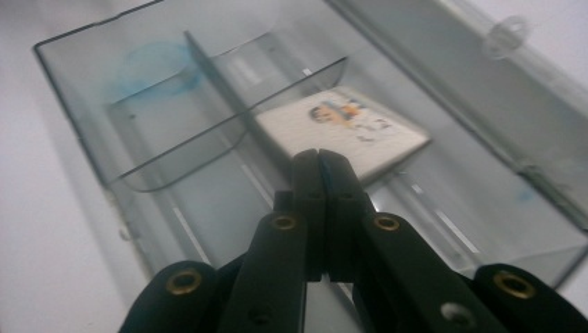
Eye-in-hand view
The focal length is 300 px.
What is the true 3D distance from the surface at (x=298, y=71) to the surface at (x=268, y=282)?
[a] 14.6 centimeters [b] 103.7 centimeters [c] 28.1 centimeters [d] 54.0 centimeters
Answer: [a]
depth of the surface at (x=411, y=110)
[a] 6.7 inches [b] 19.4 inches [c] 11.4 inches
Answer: [a]
